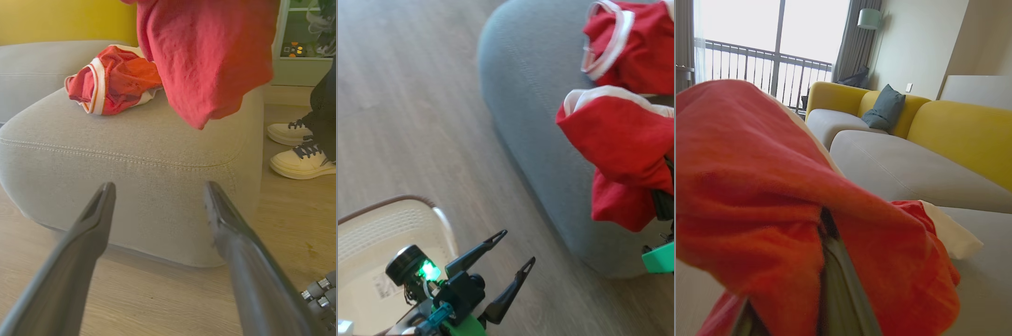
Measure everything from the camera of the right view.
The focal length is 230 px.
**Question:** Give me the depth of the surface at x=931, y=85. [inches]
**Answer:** 86.0 in.

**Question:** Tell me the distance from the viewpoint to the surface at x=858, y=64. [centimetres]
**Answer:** 354.8 cm.

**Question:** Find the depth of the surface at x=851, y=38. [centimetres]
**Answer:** 339.6 cm.

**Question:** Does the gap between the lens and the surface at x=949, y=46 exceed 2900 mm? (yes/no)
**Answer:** No.

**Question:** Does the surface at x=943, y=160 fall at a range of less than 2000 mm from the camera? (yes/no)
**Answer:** Yes.

